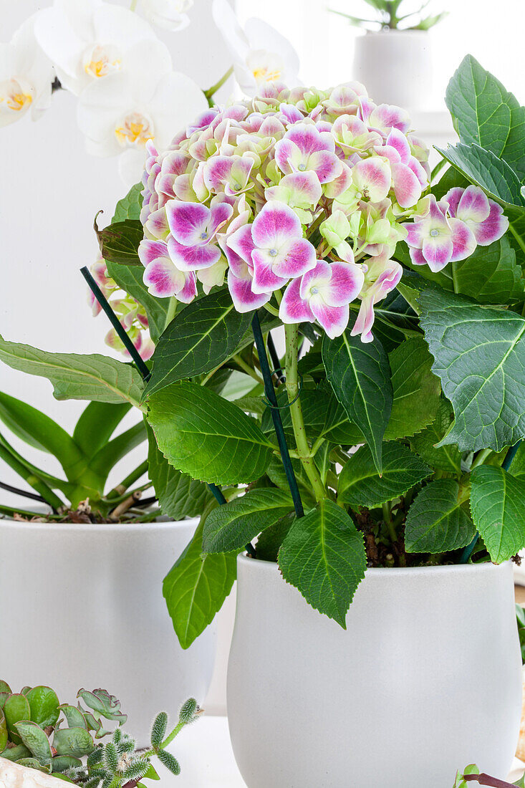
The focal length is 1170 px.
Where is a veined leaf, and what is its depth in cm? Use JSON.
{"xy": [360, 385], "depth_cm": 59.7}
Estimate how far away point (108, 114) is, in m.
0.776
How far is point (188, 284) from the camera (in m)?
0.597
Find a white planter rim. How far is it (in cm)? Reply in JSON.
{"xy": [386, 569], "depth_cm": 63.6}
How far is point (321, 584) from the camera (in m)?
0.604
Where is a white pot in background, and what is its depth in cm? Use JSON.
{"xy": [396, 67], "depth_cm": 145.1}
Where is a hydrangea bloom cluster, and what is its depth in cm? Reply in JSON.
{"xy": [299, 205], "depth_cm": 56.7}
